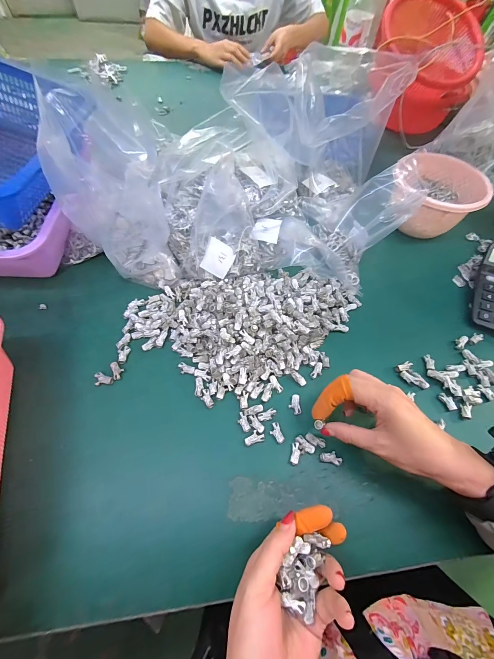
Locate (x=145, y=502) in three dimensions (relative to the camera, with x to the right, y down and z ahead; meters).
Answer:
(-0.101, 0.171, 0.283)

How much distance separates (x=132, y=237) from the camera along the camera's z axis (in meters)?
0.437

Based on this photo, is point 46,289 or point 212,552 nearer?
point 212,552

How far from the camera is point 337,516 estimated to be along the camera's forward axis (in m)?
0.288

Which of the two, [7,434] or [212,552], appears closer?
[212,552]

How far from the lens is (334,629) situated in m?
0.271

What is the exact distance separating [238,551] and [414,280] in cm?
44.9

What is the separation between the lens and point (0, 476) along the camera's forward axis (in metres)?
0.283

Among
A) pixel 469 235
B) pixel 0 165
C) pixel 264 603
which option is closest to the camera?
pixel 264 603

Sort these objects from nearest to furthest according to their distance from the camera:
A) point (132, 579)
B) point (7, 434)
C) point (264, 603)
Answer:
point (264, 603) < point (132, 579) < point (7, 434)

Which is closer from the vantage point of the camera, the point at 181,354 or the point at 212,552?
the point at 212,552

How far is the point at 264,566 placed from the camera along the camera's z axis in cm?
21.5

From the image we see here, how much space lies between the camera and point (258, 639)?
0.190m

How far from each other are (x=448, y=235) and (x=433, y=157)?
14.2 centimetres

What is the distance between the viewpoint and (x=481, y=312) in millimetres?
417

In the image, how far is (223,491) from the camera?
293mm

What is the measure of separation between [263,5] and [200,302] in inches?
44.11

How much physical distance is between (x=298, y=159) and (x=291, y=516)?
51.7 centimetres

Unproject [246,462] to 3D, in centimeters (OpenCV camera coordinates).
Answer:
(0.0, 14.4, 30.8)

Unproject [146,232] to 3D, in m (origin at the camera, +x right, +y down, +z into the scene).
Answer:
(-0.155, -0.148, 0.438)

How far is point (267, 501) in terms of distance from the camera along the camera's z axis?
290mm

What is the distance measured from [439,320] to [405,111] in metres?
0.525
